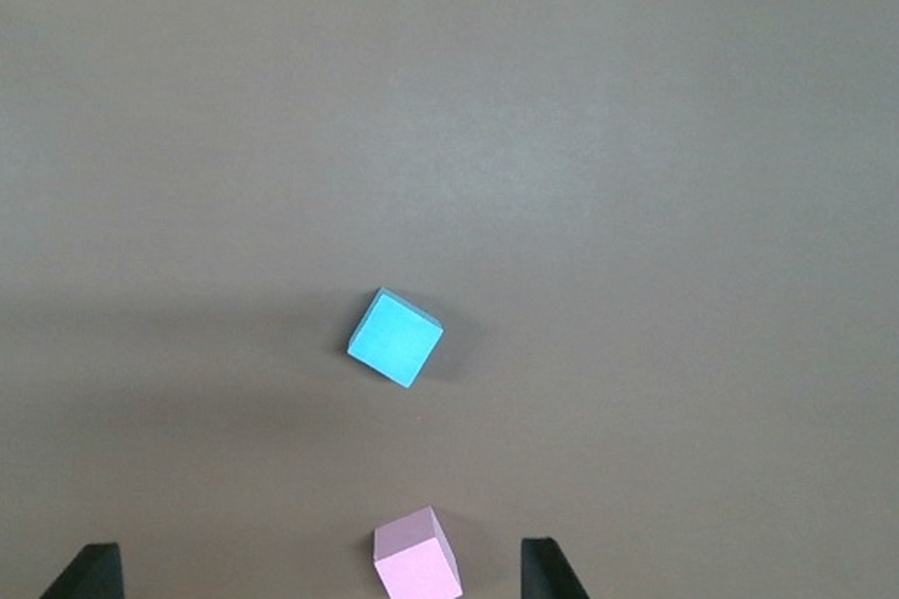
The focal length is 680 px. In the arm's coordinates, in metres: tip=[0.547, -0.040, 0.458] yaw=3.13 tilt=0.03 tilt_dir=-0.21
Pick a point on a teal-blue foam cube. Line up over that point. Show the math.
Teal-blue foam cube: at (396, 335)
Going straight down, the gripper lands at: (366, 320)
Error right in the image ≈ 0.025 m
Error up in the image ≈ -0.013 m
Image right, in the arm's axes = (cos(yaw), sin(yaw)) = (cos(3.13), sin(3.13)) = (-1.000, 0.012)
Image up, in the arm's axes = (-sin(yaw), cos(yaw)) = (-0.012, -1.000)
Move = error right × image right + error up × image up = 0.025 × (-1.000, 0.012) + (-0.013) × (-0.012, -1.000) = (-0.025, 0.013) m
New position = tip + move = (0.547, -0.040) + (-0.025, 0.013) = (0.522, -0.027) m
Distance to move = √((-0.025)² + 0.013²) = 0.028 m
Already lined up (within 0.02 m)? 0.028 ≥ 0.02, so no
